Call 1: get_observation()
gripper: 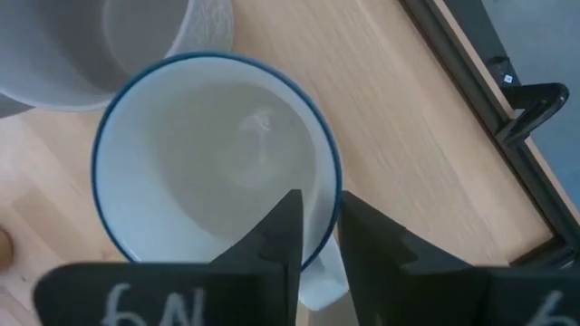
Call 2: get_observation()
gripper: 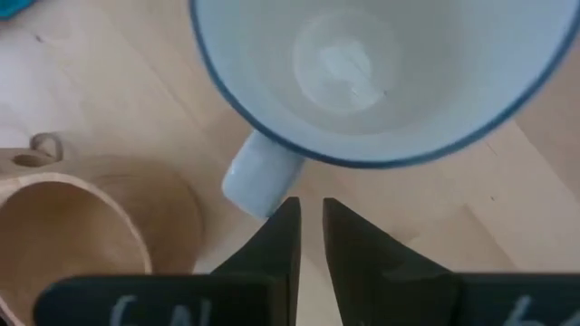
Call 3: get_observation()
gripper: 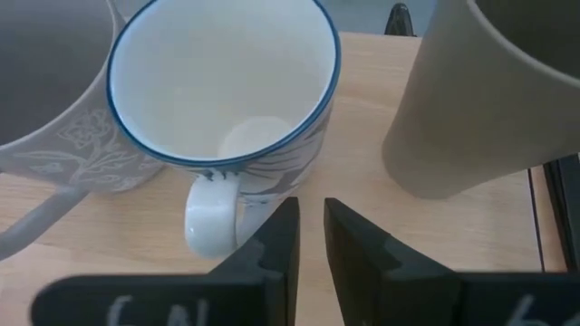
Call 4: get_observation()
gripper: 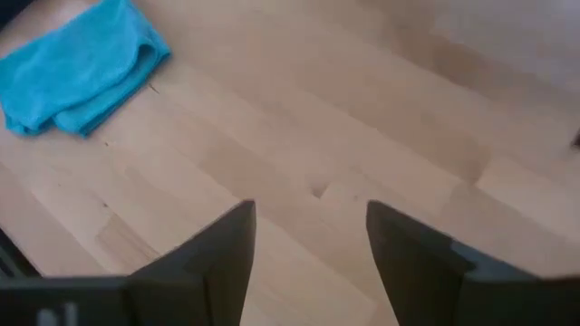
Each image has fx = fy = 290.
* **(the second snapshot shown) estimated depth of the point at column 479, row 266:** 172 mm
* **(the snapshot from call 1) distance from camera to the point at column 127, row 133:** 104 mm
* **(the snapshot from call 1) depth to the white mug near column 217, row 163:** 139 mm
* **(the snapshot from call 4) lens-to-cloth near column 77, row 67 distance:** 394 mm
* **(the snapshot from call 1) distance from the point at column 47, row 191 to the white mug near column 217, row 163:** 359 mm
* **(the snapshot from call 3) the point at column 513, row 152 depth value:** 101 mm
